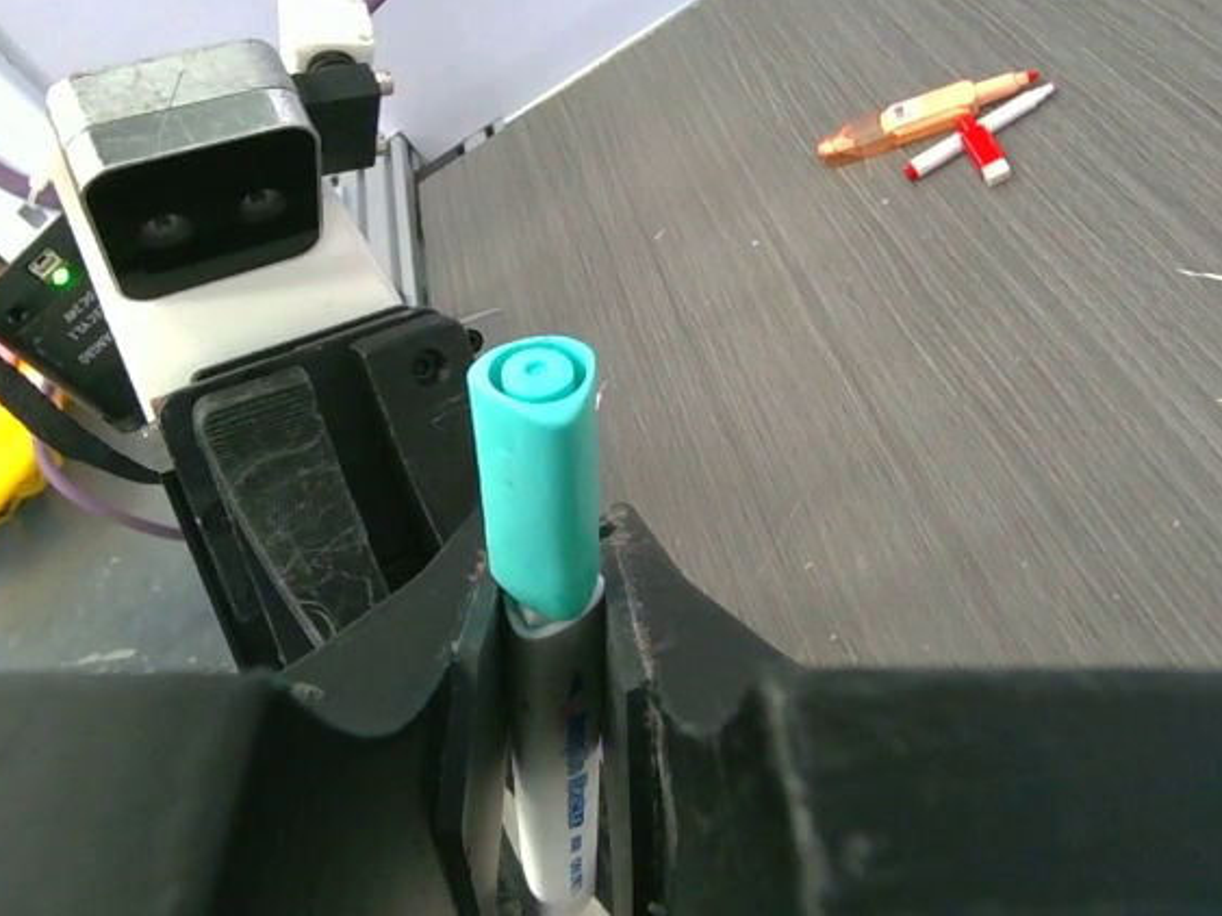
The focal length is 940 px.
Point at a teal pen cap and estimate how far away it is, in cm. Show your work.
Pixel: (532, 374)
Edge pixels: (481, 480), (598, 477)
Apparent size = √((598 − 481)² + (480 − 477)²) = 117 px
True size ≈ 1.2 cm
Distance from the camera = focal length × true size / apparent size = 940 × 1.2 / 117 = 9.6 cm
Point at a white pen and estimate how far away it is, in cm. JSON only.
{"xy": [1019, 107], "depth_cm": 47.4}
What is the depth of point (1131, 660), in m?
0.320
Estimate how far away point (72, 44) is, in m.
0.733
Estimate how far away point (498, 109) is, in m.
0.834
